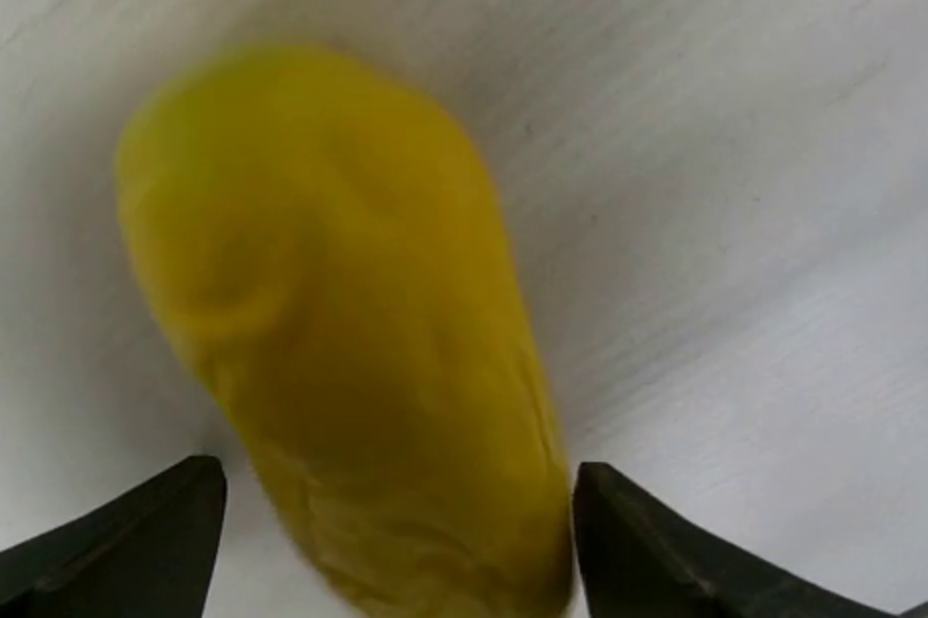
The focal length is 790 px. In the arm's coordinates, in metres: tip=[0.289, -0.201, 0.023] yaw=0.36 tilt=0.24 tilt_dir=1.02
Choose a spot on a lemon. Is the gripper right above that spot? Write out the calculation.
Lemon: at (351, 343)
Going straight down, the gripper lands at: (396, 478)
Error right in the picture ≈ -0.008 m
Error up in the picture ≈ 0.051 m
Picture right, in the arm's axes = (cos(yaw), sin(yaw)) = (cos(0.36), sin(0.36)) = (0.936, 0.352)
Picture up, in the arm's axes = (-sin(yaw), cos(yaw)) = (-0.352, 0.936)
Move = error right × picture right + error up × picture up = -0.008 × (0.936, 0.352) + 0.051 × (-0.352, 0.936) = (-0.025, 0.045) m
Target = tip + move = (0.289, -0.201) + (-0.025, 0.045) = (0.264, -0.156) m
Distance to move = √((-0.025)² + 0.045²) = 0.051 m
Lined up (within 0.02 m)? 0.051 ≥ 0.02, so no
